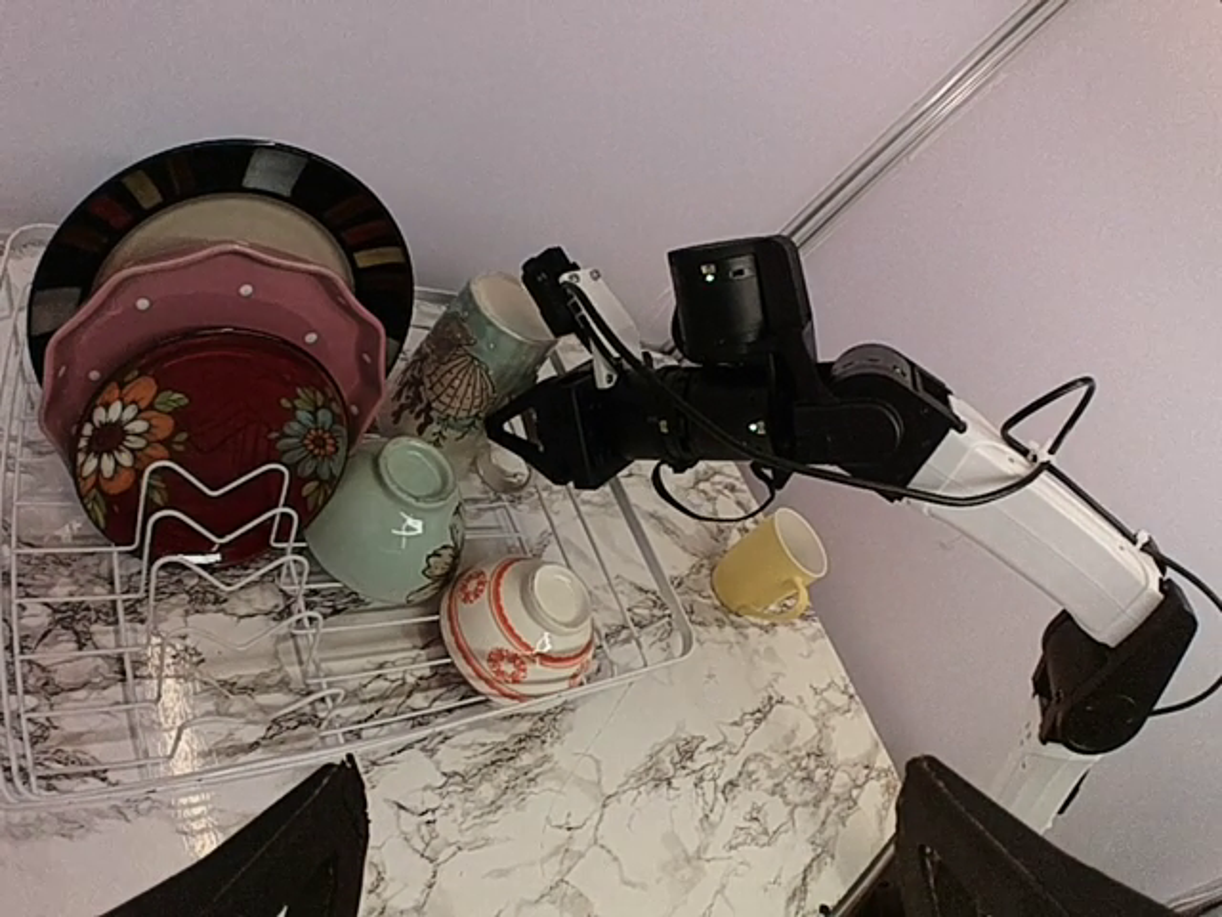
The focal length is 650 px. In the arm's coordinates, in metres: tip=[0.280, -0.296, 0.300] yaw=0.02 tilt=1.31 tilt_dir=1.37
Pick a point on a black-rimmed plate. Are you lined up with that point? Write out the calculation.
Black-rimmed plate: pixel (230, 182)
Going straight down, the gripper lands at: (271, 891)
Error right in the image: about -0.163 m
Error up in the image: about 0.242 m
Image right, in the arm's axes = (cos(yaw), sin(yaw)) = (cos(0.02), sin(0.02)) = (1.000, 0.020)
Image up, in the arm's axes = (-sin(yaw), cos(yaw)) = (-0.020, 1.000)
Move = error right * image right + error up * image up = -0.163 * (1.000, 0.020) + 0.242 * (-0.020, 1.000) = (-0.168, 0.239) m
Goal = tip + move = (0.280, -0.296) + (-0.168, 0.239) = (0.112, -0.057) m
Length of the move = sqrt((-0.168)^2 + 0.239^2) = 0.292 m
Lined up (within 0.02 m)? 0.292 >= 0.02, so no
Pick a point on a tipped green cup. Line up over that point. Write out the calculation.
Tipped green cup: pixel (392, 526)
Going straight down, the gripper lands at: (271, 891)
Error right in the image: about 0.004 m
Error up in the image: about 0.216 m
Image right, in the arm's axes = (cos(yaw), sin(yaw)) = (cos(0.02), sin(0.02)) = (1.000, 0.020)
Image up, in the arm's axes = (-sin(yaw), cos(yaw)) = (-0.020, 1.000)
Move = error right * image right + error up * image up = 0.004 * (1.000, 0.020) + 0.216 * (-0.020, 1.000) = (0.000, 0.216) m
Goal = tip + move = (0.280, -0.296) + (0.000, 0.216) = (0.280, -0.080) m
Length of the move = sqrt(0.000^2 + 0.216^2) = 0.216 m
Lined up before moving (within 0.02 m)? 0.216 >= 0.02, so no
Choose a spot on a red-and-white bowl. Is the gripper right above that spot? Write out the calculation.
Red-and-white bowl: pixel (520, 627)
Going straight down, the gripper lands at: (271, 891)
Error right in the image: about 0.096 m
Error up in the image: about 0.178 m
Image right, in the arm's axes = (cos(yaw), sin(yaw)) = (cos(0.02), sin(0.02)) = (1.000, 0.020)
Image up, in the arm's axes = (-sin(yaw), cos(yaw)) = (-0.020, 1.000)
Move = error right * image right + error up * image up = 0.096 * (1.000, 0.020) + 0.178 * (-0.020, 1.000) = (0.092, 0.180) m
Goal = tip + move = (0.280, -0.296) + (0.092, 0.180) = (0.372, -0.116) m
Length of the move = sqrt(0.092^2 + 0.180^2) = 0.202 m
Lined up (within 0.02 m)? 0.202 >= 0.02, so no
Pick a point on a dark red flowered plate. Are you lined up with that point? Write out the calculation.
Dark red flowered plate: pixel (210, 430)
Going straight down, the gripper lands at: (271, 891)
Error right in the image: about -0.116 m
Error up in the image: about 0.196 m
Image right, in the arm's axes = (cos(yaw), sin(yaw)) = (cos(0.02), sin(0.02)) = (1.000, 0.020)
Image up, in the arm's axes = (-sin(yaw), cos(yaw)) = (-0.020, 1.000)
Move = error right * image right + error up * image up = -0.116 * (1.000, 0.020) + 0.196 * (-0.020, 1.000) = (-0.120, 0.194) m
Goal = tip + move = (0.280, -0.296) + (-0.120, 0.194) = (0.160, -0.102) m
Length of the move = sqrt((-0.120)^2 + 0.194^2) = 0.228 m
Lined up (within 0.02 m)? 0.228 >= 0.02, so no
